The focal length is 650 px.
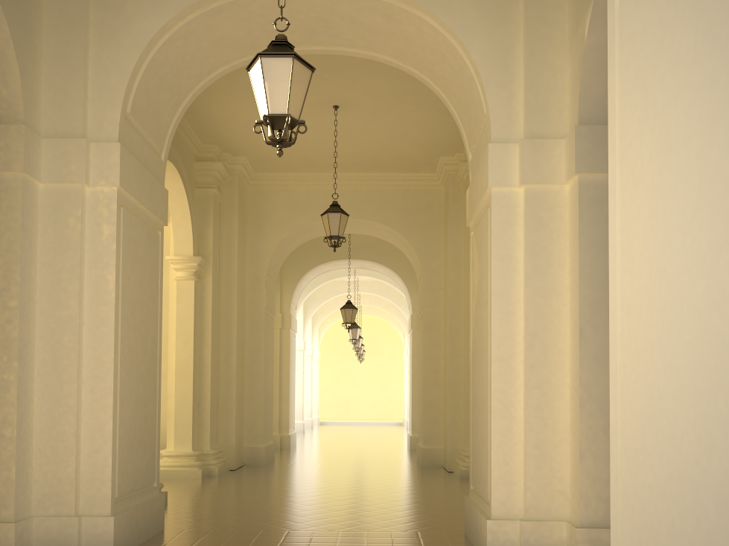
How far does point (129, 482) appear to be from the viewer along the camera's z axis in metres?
6.40

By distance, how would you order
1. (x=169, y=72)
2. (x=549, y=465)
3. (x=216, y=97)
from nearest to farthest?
(x=549, y=465), (x=169, y=72), (x=216, y=97)

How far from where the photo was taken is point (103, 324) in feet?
20.5

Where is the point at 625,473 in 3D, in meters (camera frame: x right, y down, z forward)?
(1.15, 0.88, 2.77)

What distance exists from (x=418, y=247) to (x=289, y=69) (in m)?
10.4

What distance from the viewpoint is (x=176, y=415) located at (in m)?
12.3

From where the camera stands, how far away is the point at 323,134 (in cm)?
1307

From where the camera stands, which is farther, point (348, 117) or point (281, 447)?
point (281, 447)

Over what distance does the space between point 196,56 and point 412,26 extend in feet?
7.74

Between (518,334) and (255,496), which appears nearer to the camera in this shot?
(518,334)

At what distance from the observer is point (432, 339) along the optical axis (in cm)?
1465

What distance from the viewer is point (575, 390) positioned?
5788 millimetres

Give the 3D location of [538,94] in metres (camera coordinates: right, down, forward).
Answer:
(1.64, -1.66, 6.50)

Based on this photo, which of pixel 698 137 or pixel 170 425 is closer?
pixel 698 137

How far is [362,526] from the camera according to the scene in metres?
7.50

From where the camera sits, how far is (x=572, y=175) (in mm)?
6061

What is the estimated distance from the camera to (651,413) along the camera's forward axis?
2552mm

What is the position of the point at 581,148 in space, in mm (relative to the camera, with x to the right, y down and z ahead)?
(1932, -1089, 6031)

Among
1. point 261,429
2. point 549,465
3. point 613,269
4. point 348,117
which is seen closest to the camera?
point 613,269

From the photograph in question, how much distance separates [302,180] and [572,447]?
1070 cm

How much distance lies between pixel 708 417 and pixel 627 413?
69 centimetres

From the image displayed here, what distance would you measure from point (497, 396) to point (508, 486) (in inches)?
33.6

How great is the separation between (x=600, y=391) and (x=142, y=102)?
5374 millimetres
